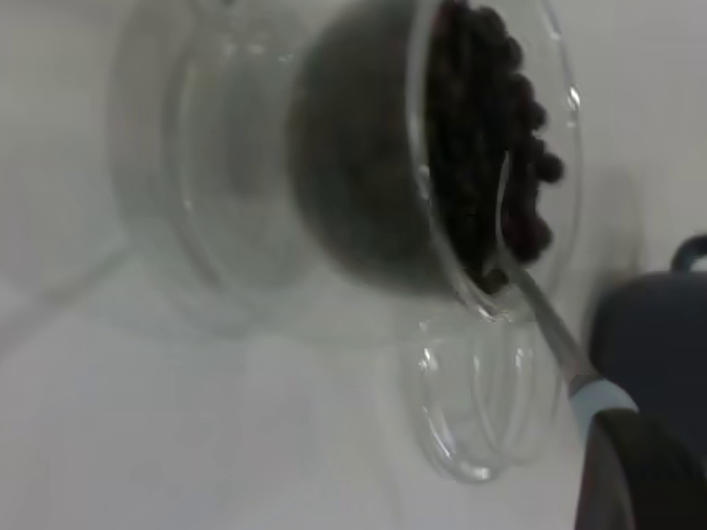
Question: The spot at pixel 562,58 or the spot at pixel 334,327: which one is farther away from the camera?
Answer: the spot at pixel 562,58

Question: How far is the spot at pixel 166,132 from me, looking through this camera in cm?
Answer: roughly 26.4 cm

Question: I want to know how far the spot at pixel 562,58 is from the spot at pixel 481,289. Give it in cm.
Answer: roughly 26.9 cm

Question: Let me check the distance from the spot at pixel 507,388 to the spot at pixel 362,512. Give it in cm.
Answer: roughly 11.1 cm

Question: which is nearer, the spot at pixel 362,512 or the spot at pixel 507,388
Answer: the spot at pixel 362,512

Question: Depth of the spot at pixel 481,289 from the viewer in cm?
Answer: roughly 23.5 cm

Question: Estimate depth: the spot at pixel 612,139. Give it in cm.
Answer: roughly 52.8 cm

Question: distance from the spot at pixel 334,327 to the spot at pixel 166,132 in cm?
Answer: roughly 9.2 cm

